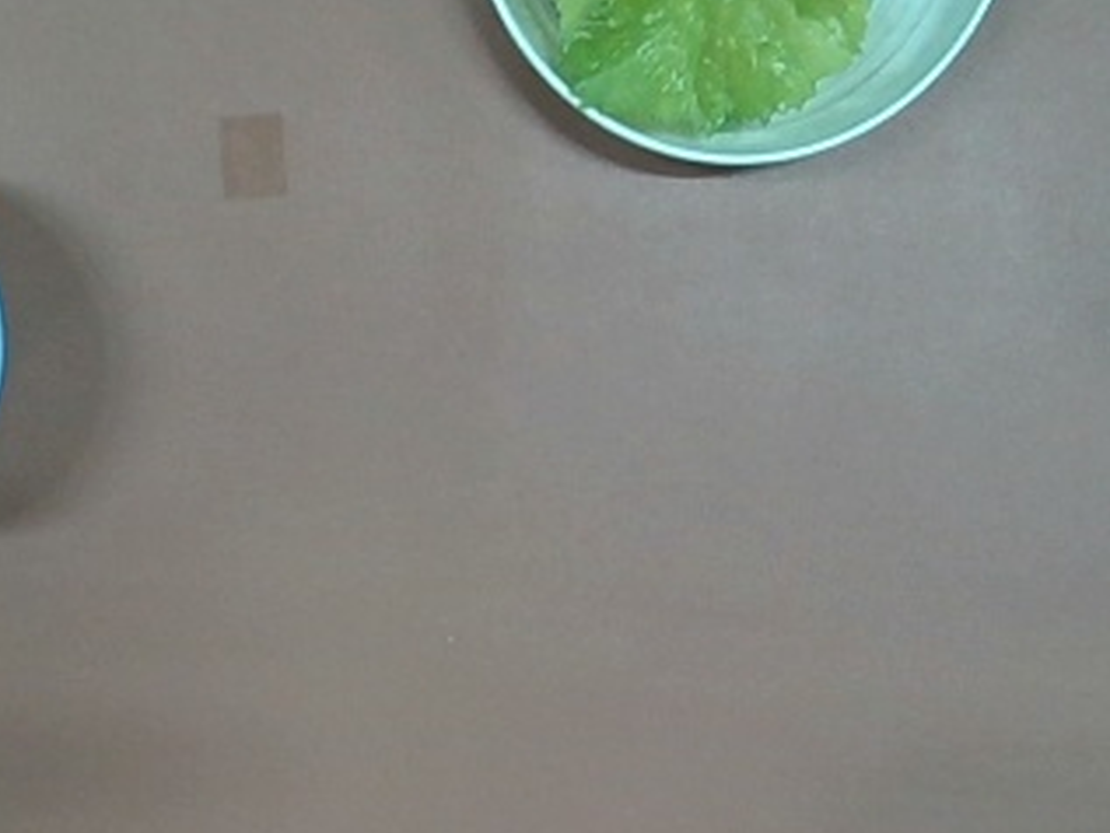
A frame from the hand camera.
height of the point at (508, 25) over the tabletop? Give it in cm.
2.7 cm
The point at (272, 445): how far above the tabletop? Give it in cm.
0.0 cm
